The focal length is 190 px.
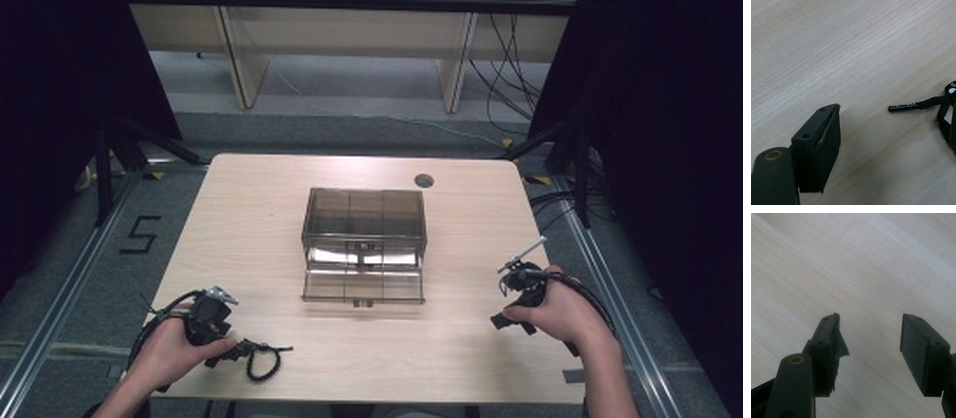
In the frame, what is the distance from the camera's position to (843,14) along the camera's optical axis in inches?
4.78

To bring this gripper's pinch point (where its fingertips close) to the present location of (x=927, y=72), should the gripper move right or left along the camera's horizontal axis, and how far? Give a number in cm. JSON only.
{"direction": "right", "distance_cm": 2.2}

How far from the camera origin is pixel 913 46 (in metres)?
0.118

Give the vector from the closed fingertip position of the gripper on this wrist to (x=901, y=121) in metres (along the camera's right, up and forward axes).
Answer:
(0.004, -0.004, 0.004)

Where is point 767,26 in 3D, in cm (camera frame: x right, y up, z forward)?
(-5.2, 4.7, 12.2)

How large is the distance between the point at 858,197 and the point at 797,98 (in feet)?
0.230

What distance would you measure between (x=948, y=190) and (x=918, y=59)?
0.087 meters

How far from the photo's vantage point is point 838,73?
118 mm

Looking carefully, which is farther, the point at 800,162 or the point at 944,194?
the point at 944,194

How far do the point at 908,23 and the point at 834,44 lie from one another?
0.168 ft

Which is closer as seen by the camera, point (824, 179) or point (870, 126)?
point (824, 179)

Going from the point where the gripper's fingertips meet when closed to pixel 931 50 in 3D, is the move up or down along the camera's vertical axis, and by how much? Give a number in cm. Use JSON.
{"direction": "up", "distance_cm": 4.3}

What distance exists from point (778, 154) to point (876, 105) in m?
0.064

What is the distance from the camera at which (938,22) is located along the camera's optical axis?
119 mm

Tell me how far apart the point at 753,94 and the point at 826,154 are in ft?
0.225

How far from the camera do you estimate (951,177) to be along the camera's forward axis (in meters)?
0.111

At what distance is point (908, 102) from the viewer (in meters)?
0.115

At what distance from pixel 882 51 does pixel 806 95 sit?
0.055 m

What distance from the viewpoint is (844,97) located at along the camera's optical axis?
0.384 ft

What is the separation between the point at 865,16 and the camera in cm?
12.1

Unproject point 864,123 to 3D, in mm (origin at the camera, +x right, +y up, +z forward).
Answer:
(7, -13, 115)

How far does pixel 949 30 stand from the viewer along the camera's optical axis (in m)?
0.119

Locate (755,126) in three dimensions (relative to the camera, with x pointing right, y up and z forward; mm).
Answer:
(-57, -14, 117)

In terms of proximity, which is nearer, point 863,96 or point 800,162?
point 800,162

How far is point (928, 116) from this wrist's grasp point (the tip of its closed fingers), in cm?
2.2
